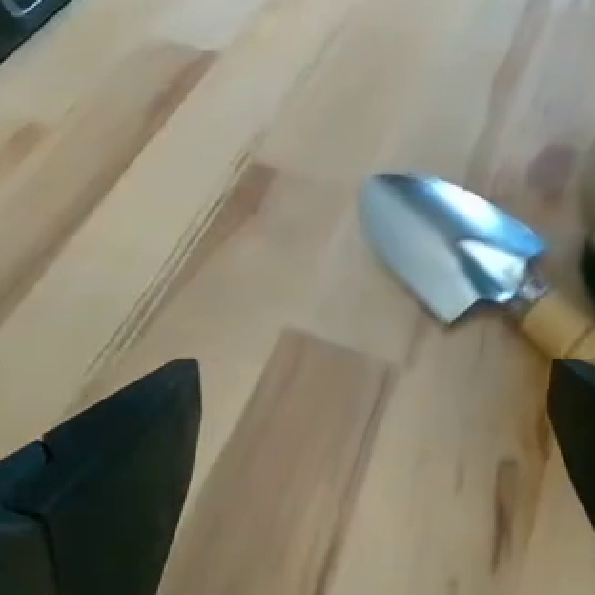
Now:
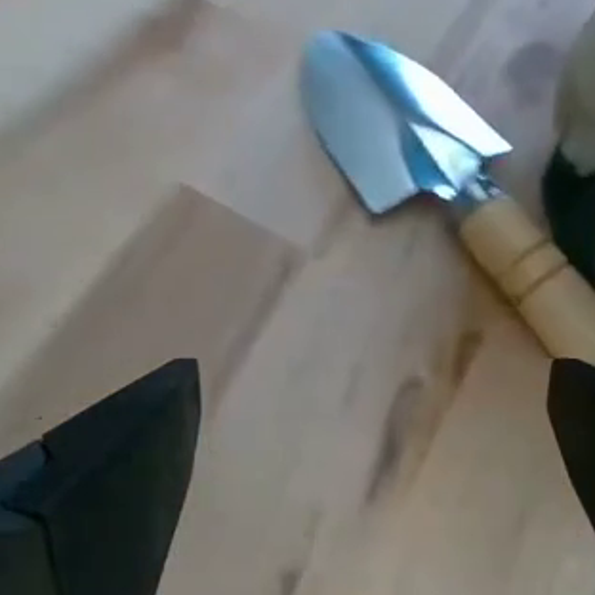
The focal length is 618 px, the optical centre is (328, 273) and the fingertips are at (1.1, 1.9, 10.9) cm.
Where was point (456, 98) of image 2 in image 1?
[495, 211]
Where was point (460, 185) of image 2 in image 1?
[513, 289]
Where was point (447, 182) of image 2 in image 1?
[501, 287]
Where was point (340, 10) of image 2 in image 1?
[384, 149]
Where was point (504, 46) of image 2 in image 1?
[523, 154]
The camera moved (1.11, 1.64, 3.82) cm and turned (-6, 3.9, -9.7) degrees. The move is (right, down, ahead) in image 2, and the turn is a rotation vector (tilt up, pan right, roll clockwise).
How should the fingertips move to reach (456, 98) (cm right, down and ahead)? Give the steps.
Match in image 1: (495, 211)
Lens distortion: small
Without the rotation = (495, 211) rotated by (6, -3.9, 9.7) degrees = (466, 172)
Shift in y = 172 − 98 = 74 px
Pixels from centre = 172 − 273 = -101 px
Depth = (focal length × move down − pixels from centre × move ahead) / shift = (618 × 1.64 − (-101) × 3.82) / 74 = (1013.52 − (-385.82)) / 74 = 1399.34 / 74 = 18.9 cm
Right of the camera = (x − centre x) × depth / focal length = (456 − 328) × 18.9 / 618 = 3.9 cm
Down from the camera = (y − centre y) × depth / focal length = (98 − 273) × 18.9 / 618 = -5.4 cm
Offset = (right, down, depth) − fingertips = (3.9, -5.4, 18.9) − (1.1, 1.9, 10.9) = (2.8, -7.3, 8.0) cm
Between the fingers? no
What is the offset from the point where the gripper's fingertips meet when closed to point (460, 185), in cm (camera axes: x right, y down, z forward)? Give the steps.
Match in image 1: (513, 289)
Lens distortion: small
Without the rotation = (513, 289) rotated by (6, -3.9, 9.7) degrees = (468, 252)
Shift in y = 252 − 185 = 67 px
Pixels from centre = 252 − 273 = -21 px
Depth = (focal length × move down − pixels from centre × move ahead) / shift = (618 × 1.64 − (-21) × 3.82) / 67 = (1013.52 − (-80.22)) / 67 = 1093.74 / 67 = 16.3 cm
Right of the camera = (x − centre x) × depth / focal length = (460 − 328) × 16.3 / 618 = 3.5 cm
Down from the camera = (y − centre y) × depth / focal length = (185 − 273) × 16.3 / 618 = -2.3 cm
Offset = (right, down, depth) − fingertips = (3.5, -2.3, 16.3) − (1.1, 1.9, 10.9) = (2.4, -4.2, 5.4) cm
Between the fingers? no
